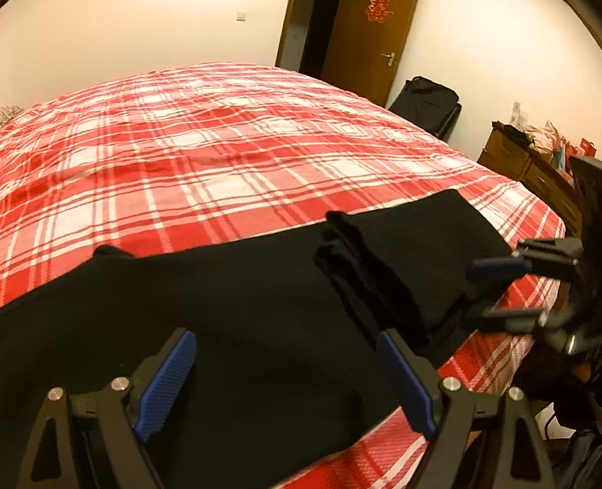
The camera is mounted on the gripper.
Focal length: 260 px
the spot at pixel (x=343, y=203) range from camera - 26.8 cm
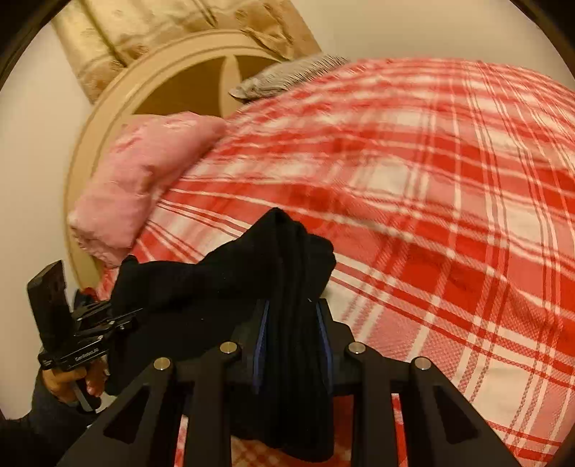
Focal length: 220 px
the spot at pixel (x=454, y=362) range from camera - 9.3 cm
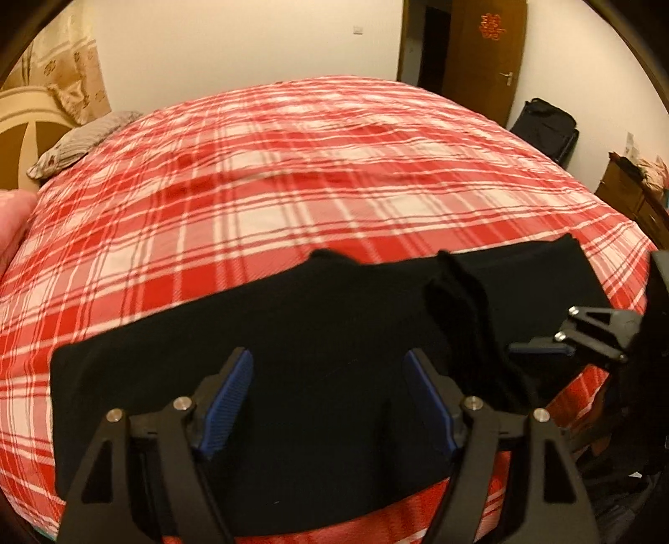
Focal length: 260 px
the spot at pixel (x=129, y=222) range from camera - 24.2 cm
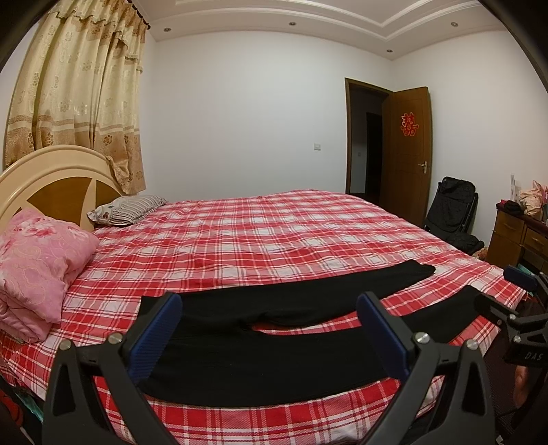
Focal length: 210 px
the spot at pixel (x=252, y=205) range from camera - 136.9 cm
